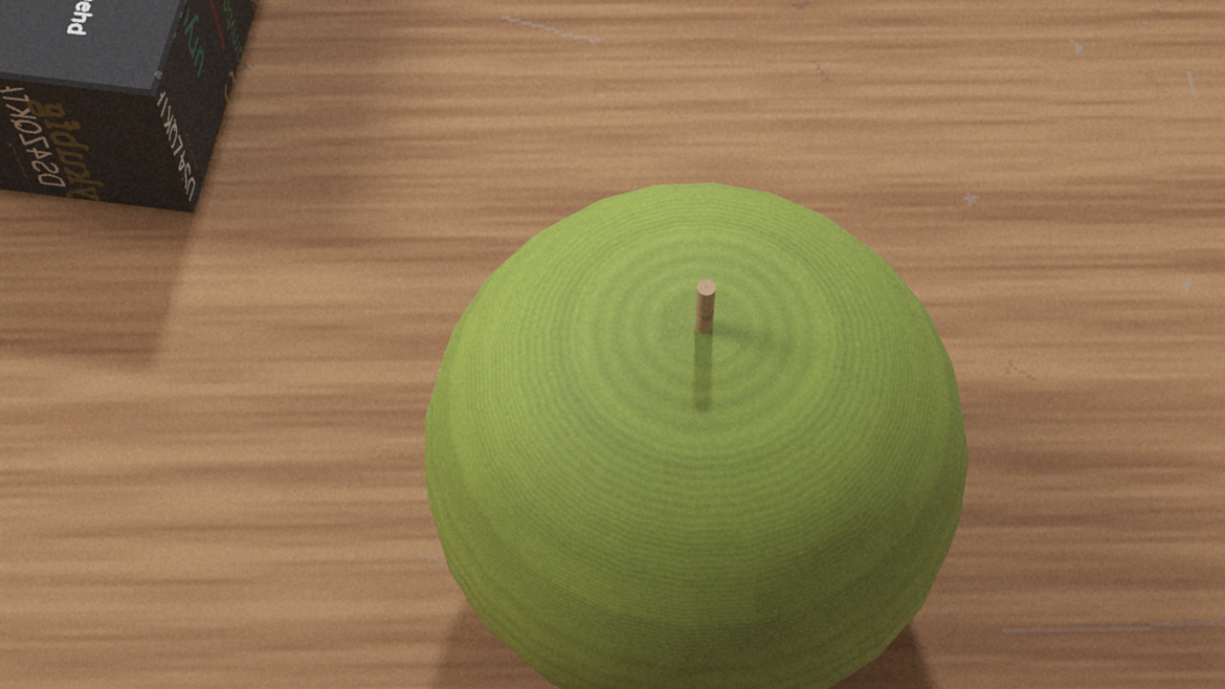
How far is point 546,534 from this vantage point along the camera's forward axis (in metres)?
0.272

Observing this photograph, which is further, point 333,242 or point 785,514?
point 333,242

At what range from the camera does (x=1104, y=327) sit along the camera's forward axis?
36.1cm

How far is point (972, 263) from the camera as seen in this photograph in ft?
1.209

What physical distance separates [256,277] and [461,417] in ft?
0.319

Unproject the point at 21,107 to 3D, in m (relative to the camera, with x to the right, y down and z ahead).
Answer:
(-0.105, -0.042, 0.351)

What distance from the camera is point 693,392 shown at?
269 mm

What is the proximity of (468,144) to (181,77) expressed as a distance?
0.057 metres

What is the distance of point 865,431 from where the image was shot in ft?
0.894

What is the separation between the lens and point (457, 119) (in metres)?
0.385

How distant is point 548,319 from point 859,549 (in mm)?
54

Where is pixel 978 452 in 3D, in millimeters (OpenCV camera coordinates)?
(64, 19, 349)

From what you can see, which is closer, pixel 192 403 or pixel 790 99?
pixel 192 403

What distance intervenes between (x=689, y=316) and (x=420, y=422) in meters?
0.092

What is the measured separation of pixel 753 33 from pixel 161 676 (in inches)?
6.69

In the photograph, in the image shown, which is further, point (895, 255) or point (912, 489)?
point (895, 255)

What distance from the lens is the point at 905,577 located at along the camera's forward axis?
0.926 feet

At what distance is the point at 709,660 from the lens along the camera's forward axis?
27.5 cm

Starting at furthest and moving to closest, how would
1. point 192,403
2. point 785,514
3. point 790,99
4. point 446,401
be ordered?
point 790,99 → point 192,403 → point 446,401 → point 785,514

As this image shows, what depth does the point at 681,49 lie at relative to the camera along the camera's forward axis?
0.394m

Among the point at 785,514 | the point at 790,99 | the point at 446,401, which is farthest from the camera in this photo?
the point at 790,99

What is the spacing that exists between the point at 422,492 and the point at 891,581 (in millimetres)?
98

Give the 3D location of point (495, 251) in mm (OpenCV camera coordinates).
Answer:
(-22, -17, 370)
